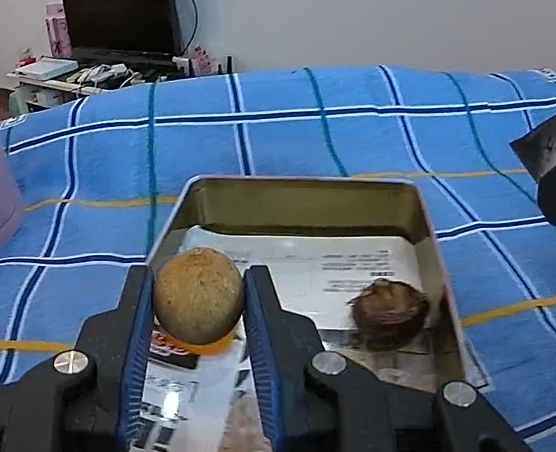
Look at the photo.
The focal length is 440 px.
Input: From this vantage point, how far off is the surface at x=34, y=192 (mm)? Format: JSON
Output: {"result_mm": 348}
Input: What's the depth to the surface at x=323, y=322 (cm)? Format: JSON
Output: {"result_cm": 23.9}
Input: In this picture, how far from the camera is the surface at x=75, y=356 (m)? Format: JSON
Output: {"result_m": 0.078}
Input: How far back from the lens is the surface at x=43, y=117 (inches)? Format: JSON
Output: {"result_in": 14.9}
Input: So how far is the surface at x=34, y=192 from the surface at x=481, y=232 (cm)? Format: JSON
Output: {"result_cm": 37.1}
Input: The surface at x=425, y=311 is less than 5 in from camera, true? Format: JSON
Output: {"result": false}
